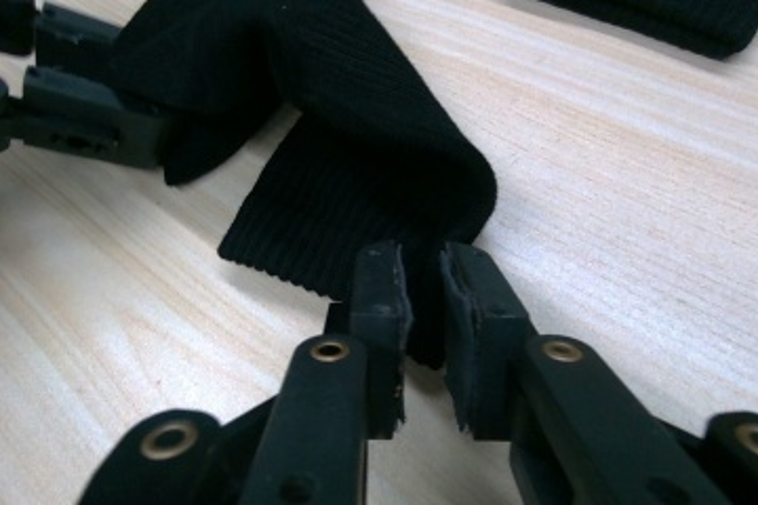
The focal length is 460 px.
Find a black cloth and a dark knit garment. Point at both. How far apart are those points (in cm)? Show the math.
Black cloth: pixel (375, 175), depth: about 11.5 cm
Dark knit garment: pixel (710, 26), depth: about 12.8 cm
Difference in the image plane: about 10.4 cm
Depth difference = 12.8 - 11.5 = 1.3 cm
Distance = sqrt(difference in the image plane^2 + depth difference^2) = sqrt(10.4^2 + 1.3^2) = 10.5 cm
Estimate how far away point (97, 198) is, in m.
0.150
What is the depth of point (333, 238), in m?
0.105
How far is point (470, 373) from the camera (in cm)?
7.3
